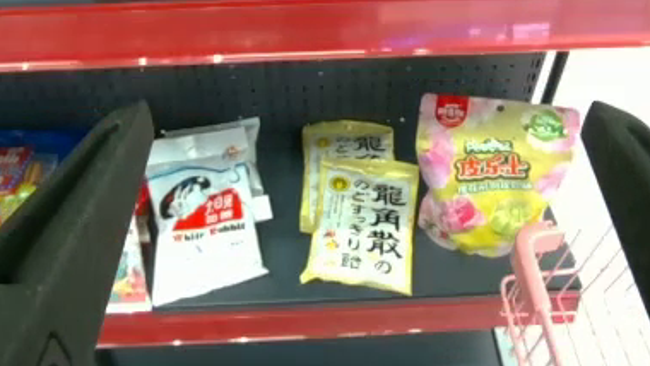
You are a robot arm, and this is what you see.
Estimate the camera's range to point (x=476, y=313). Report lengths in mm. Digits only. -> 716
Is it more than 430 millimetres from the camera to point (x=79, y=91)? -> yep
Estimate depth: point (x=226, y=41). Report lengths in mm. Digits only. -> 360
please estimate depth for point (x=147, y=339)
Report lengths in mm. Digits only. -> 707
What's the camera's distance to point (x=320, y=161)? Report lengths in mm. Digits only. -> 786
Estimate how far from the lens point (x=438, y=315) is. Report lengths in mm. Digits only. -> 713
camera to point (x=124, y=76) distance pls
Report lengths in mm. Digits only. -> 777
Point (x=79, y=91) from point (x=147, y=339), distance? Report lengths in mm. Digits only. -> 355
